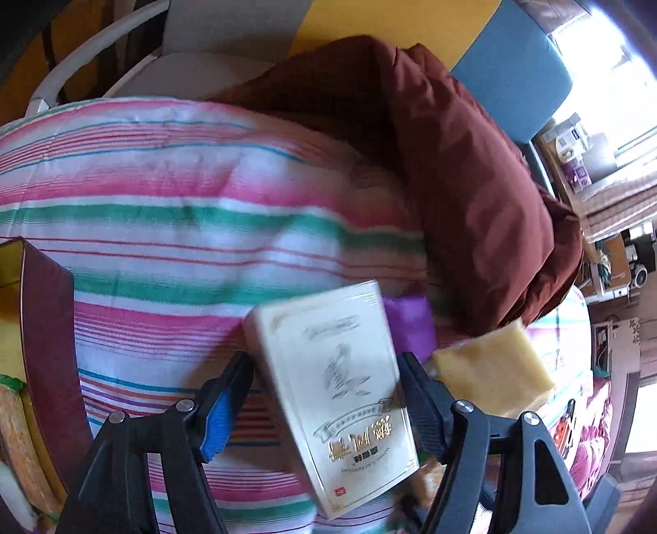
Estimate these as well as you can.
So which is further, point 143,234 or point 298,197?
point 298,197
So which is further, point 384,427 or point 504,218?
point 504,218
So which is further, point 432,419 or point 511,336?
point 511,336
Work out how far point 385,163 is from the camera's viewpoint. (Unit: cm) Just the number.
18.5
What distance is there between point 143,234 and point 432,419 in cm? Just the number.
16.5
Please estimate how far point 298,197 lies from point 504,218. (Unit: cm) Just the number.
14.0
